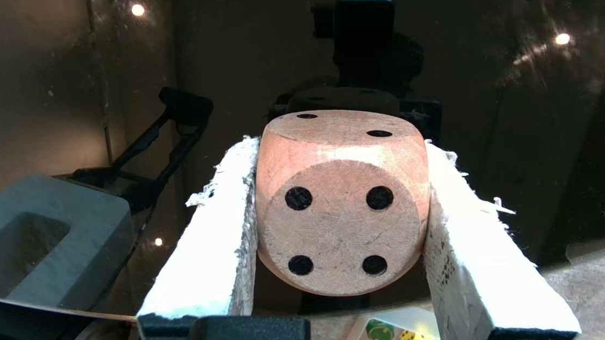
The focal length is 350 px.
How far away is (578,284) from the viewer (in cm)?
61.6

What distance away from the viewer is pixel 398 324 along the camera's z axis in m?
0.690

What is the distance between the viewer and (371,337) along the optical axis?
0.718 metres

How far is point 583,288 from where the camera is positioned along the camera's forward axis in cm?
61.7

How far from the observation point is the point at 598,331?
2.109 feet

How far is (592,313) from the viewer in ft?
2.066
